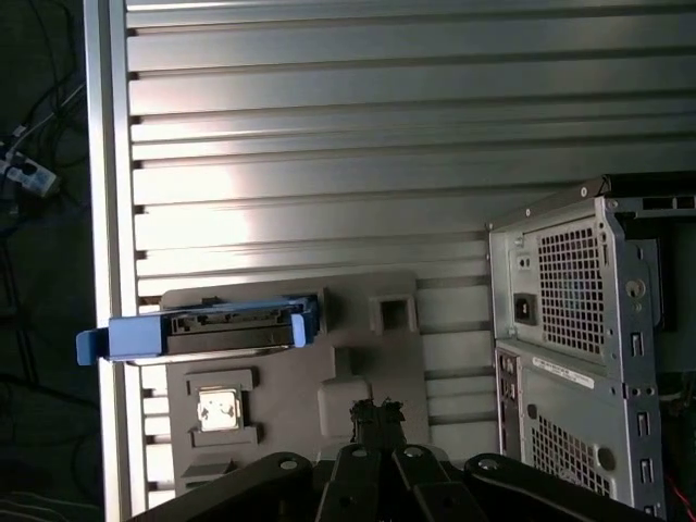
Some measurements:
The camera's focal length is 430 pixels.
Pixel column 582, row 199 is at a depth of 23 cm.
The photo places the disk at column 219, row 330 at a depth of 22 cm.
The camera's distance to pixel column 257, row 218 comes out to 37 cm.
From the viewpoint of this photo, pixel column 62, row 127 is 119 cm away.
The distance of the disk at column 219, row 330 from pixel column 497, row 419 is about 27 cm.
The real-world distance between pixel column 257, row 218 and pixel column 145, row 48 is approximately 18 cm.
